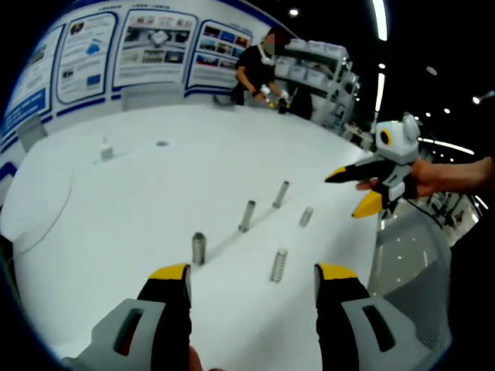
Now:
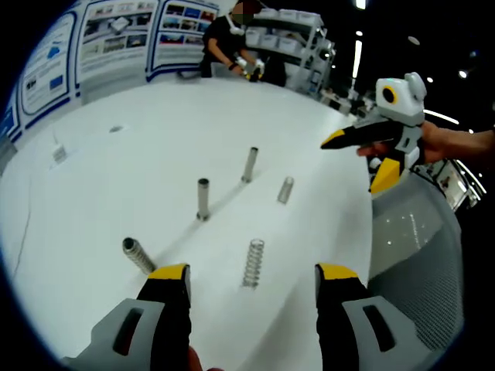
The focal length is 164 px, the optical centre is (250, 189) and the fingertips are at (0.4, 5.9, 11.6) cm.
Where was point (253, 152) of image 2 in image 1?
[284, 185]
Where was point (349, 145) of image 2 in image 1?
[349, 180]
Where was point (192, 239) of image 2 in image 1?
[233, 245]
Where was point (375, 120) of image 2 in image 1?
[374, 159]
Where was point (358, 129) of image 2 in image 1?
[358, 167]
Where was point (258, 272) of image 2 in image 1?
[280, 277]
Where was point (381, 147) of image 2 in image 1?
[375, 182]
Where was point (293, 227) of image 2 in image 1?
[309, 245]
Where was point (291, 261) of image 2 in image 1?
[305, 271]
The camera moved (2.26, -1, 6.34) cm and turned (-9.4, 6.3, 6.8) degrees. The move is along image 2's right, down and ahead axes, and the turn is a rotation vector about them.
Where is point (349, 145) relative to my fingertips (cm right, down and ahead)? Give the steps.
Same point in image 1: (349, 180)
Lens distortion: too large to triangulate
Depth by eye ~ 21.7 cm
Right of the camera ~ 15.5 cm
Down from the camera ~ -6.8 cm
Offset = (right, down, depth) - fingertips = (15.5, -6.8, 21.7) - (0.4, 5.9, 11.6) = (15.1, -12.7, 10.1) cm
Between the fingers? no
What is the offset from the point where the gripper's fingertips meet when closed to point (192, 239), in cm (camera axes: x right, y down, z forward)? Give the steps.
Same point in image 1: (233, 245)
Lens distortion: too large to triangulate
Depth by eye ~ 16.7 cm
Right of the camera ~ -6.3 cm
Down from the camera ~ 5.6 cm
Offset = (right, down, depth) - fingertips = (-6.3, 5.6, 16.7) - (0.4, 5.9, 11.6) = (-6.7, -0.3, 5.1) cm
Between the fingers? no
